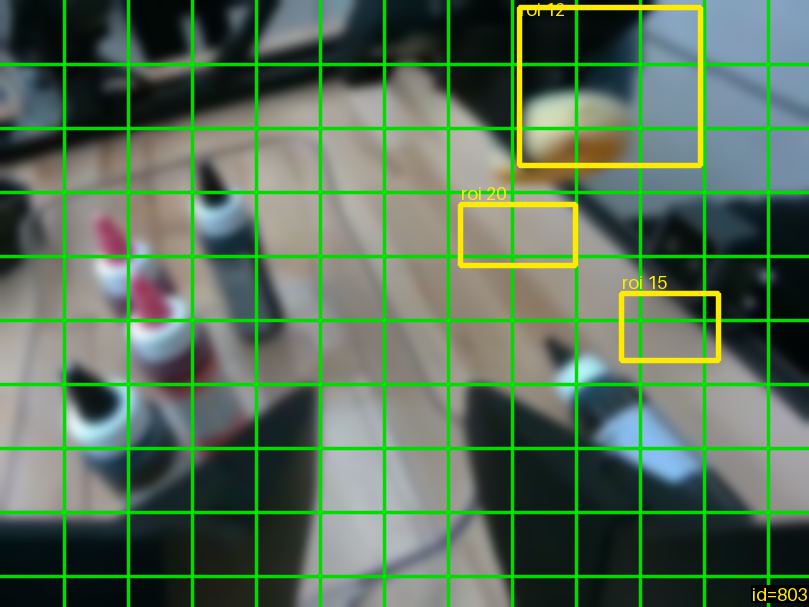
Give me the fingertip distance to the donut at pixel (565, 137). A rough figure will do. 23 centimeters
